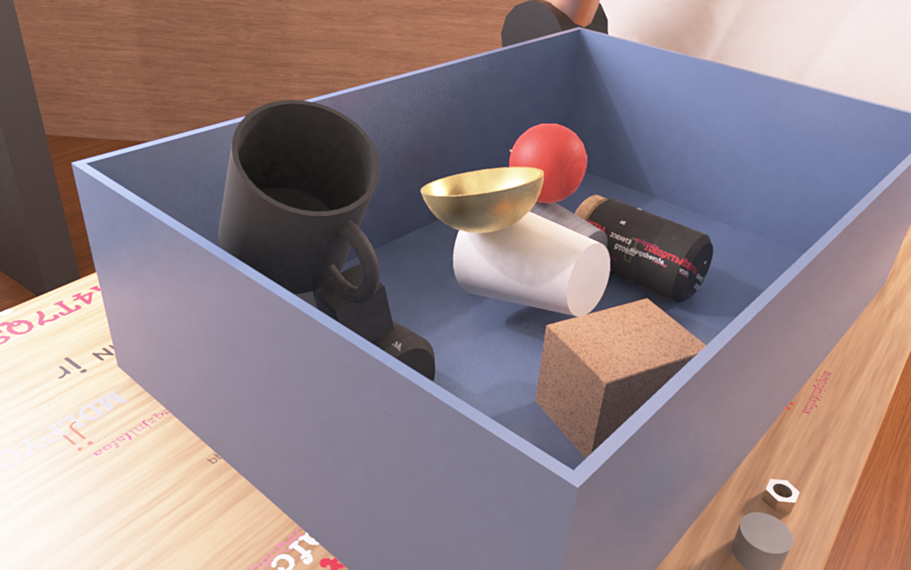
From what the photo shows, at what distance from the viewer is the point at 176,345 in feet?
1.638

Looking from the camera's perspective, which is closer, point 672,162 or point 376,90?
point 376,90

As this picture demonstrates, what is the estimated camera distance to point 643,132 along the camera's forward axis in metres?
0.883

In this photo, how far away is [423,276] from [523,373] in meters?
0.164

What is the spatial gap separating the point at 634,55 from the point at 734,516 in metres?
0.540

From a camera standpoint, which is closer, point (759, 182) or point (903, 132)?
point (903, 132)

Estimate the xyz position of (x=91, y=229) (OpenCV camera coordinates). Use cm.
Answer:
(-24.9, -3.8, 52.4)

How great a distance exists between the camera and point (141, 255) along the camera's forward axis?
48.2 centimetres

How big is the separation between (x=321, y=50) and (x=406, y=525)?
2.954 meters

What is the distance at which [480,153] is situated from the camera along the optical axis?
2.739ft

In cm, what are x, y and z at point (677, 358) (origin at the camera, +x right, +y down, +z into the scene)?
(15.1, 5.0, 51.9)

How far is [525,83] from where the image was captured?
84.7 centimetres

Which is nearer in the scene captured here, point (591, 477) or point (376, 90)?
point (591, 477)

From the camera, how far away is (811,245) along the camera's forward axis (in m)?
0.801

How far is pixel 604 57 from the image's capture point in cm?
88.0

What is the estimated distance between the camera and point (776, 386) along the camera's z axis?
530 mm

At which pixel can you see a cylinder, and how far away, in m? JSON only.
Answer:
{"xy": [761, 542], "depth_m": 0.460}

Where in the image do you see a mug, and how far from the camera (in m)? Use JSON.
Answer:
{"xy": [302, 177], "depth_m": 0.510}

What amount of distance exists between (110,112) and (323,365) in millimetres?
3283
